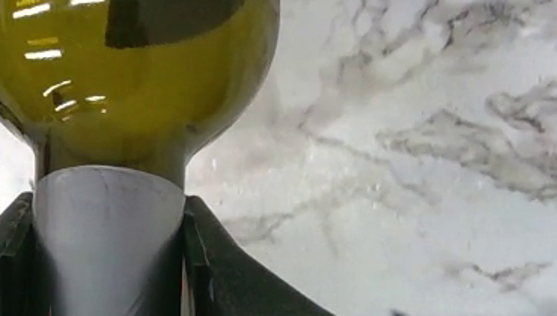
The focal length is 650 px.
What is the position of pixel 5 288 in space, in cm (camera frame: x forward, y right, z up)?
(9.5, -4.1, -2.0)

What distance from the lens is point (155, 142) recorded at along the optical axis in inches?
4.84

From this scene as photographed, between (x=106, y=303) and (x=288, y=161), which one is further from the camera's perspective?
(x=288, y=161)

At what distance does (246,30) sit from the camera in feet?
0.433

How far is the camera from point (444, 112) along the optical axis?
0.261 meters

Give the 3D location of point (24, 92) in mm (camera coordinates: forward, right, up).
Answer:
(120, -49, 13)

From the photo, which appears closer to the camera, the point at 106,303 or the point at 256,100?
the point at 106,303

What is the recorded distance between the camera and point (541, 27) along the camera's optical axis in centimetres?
24.4

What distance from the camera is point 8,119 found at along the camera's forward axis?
12.8 centimetres

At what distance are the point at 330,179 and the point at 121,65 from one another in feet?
0.570

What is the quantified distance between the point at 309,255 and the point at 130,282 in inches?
7.45

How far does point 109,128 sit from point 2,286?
37mm

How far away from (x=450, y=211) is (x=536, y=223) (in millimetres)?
29

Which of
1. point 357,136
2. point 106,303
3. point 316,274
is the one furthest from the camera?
point 316,274

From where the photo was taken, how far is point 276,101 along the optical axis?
282 millimetres

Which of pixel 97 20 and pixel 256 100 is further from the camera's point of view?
pixel 256 100

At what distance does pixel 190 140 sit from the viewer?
13.1 cm

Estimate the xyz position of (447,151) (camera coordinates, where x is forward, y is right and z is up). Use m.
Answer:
(0.265, 0.062, 0.003)

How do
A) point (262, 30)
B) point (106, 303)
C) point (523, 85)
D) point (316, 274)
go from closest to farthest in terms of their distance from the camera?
point (106, 303) → point (262, 30) → point (523, 85) → point (316, 274)

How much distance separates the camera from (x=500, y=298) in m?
0.272

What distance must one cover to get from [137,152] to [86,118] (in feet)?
0.038

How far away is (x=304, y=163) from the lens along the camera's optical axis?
0.284 metres

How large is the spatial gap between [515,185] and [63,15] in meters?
0.193
